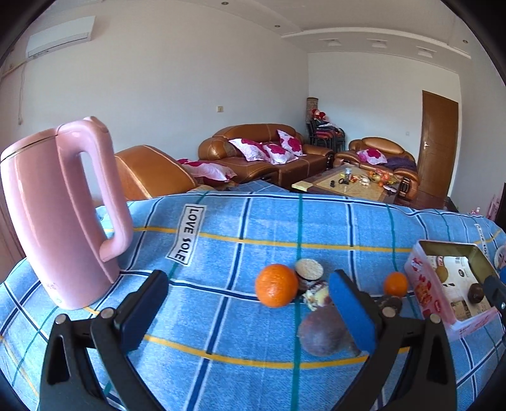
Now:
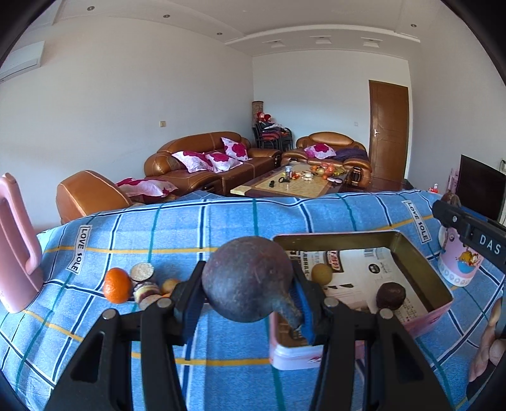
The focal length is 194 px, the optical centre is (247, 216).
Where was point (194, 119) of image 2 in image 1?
[251, 108]
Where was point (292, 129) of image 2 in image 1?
[345, 130]
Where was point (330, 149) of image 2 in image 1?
[381, 155]
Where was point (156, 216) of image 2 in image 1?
[300, 207]
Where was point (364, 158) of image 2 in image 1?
[414, 170]
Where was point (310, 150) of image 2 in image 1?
[362, 154]
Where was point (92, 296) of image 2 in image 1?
[225, 297]
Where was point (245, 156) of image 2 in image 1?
[300, 151]
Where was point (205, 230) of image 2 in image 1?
[354, 229]
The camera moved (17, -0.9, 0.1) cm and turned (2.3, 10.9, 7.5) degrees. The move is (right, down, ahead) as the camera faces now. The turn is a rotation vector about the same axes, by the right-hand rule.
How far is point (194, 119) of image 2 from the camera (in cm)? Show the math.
Same point in image 1: (251, 108)
Lens distortion: too large to triangulate
Depth ≈ 271.6 cm
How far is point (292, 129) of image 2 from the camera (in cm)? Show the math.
Same point in image 1: (345, 130)
Lens distortion: too large to triangulate
Depth ≈ 385.4 cm
